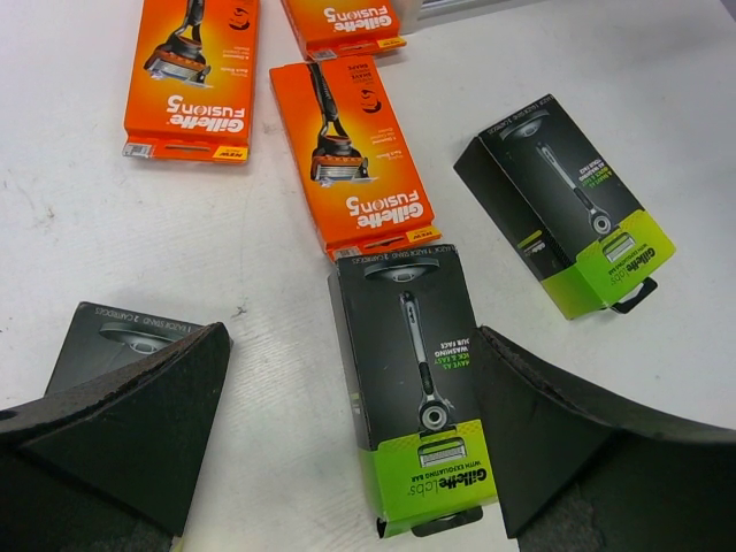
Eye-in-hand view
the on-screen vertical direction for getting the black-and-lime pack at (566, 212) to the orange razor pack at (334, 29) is up
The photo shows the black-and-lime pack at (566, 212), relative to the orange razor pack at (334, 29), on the right.
